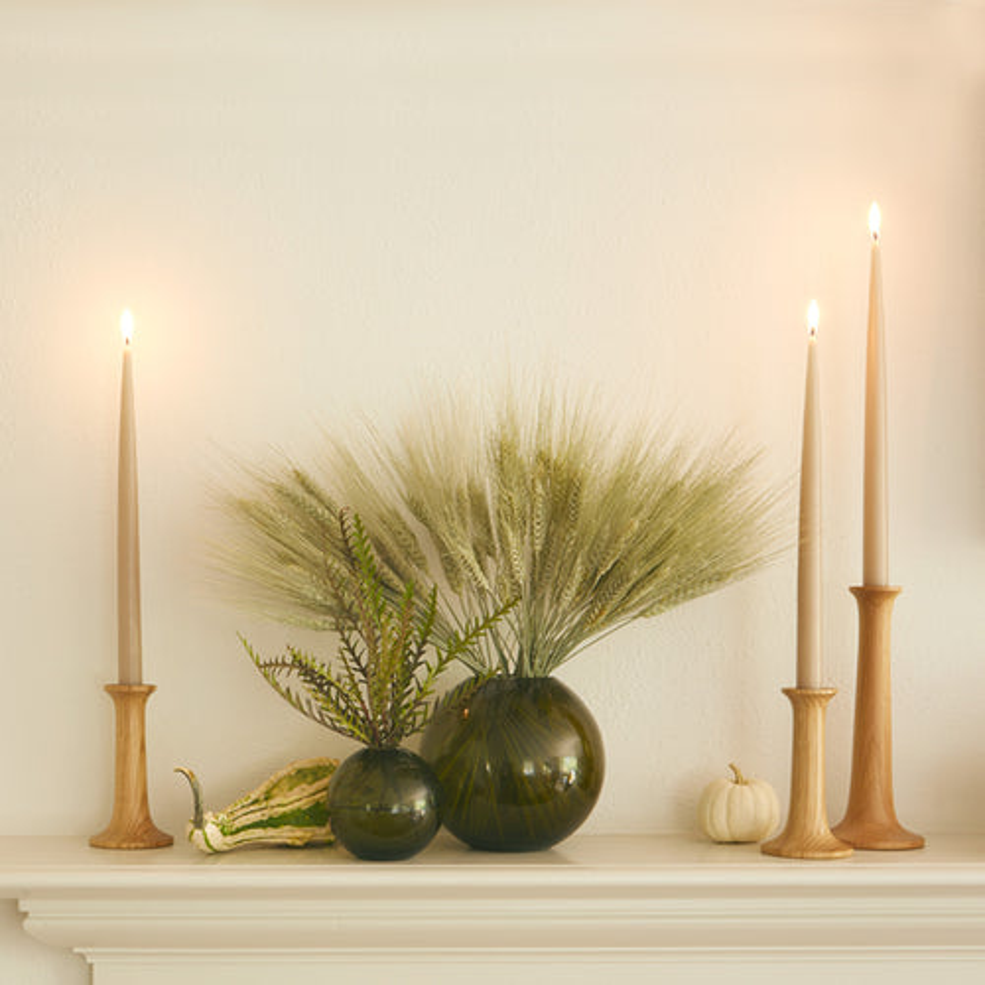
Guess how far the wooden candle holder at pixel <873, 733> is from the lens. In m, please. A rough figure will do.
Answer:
Depth: 1.62 m.
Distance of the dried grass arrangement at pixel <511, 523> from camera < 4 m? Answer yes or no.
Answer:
Yes
